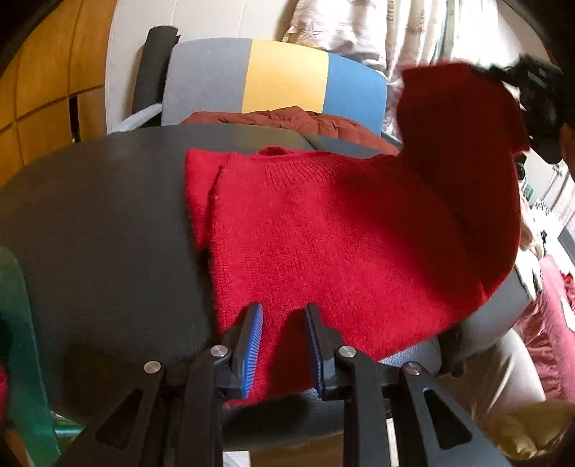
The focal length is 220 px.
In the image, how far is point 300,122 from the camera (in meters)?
0.652

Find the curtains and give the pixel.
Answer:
[377,32]

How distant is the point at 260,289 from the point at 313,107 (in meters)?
1.049

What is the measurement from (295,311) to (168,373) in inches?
3.17

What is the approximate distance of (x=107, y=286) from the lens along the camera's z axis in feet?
0.427

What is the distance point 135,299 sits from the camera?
13.1 centimetres

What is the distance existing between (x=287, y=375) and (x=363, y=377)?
5.5cm

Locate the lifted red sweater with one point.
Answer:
(359, 233)

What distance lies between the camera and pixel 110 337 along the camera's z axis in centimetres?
10.5

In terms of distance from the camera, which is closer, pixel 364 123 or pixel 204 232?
pixel 204 232

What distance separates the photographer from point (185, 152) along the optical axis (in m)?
0.311

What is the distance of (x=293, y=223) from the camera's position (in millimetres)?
170

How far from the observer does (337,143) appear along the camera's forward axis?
50.1cm

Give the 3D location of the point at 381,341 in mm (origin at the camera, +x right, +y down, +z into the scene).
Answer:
(58, 55, 115)

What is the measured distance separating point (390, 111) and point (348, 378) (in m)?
1.494

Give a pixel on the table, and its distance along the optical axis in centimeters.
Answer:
(100, 233), 16.3 centimeters

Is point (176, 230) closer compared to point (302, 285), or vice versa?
point (302, 285)

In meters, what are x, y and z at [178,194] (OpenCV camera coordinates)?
(-0.119, -0.062, 0.226)

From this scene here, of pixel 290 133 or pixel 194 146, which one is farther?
pixel 290 133

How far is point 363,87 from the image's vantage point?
2.859 feet
